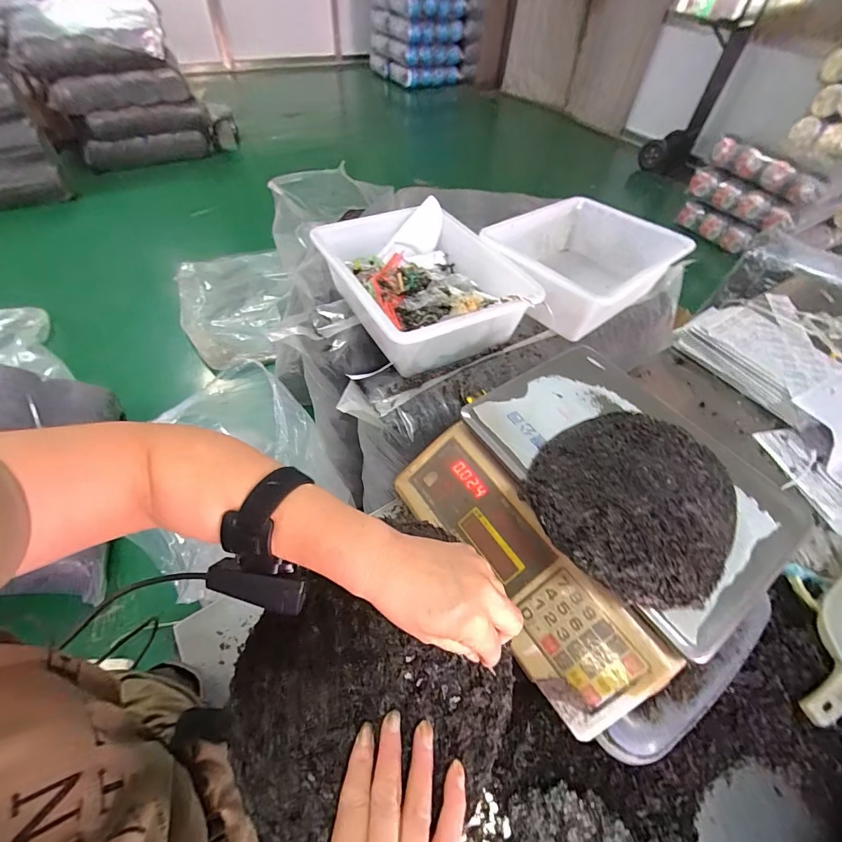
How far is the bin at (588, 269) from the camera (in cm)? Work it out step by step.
Endpoints: (530, 317), (666, 227)
Physical size ≈ 33.4 cm
Apparent size = √((666 − 530)² + (317 − 227)²) = 163 px
Focal length ≈ 390 px
Depth = focal length × physical size ÷ apparent size = 390 × 33.4 ÷ 163 = 79.9 cm
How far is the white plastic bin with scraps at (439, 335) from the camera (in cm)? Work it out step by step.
Endpoints: (310, 232), (544, 297)
Physical size ≈ 44.7 cm
Apparent size = √((544 − 310)² + (297 − 232)²) = 243 px
Depth = focal length × physical size ÷ apparent size = 390 × 44.7 ÷ 243 = 71.7 cm
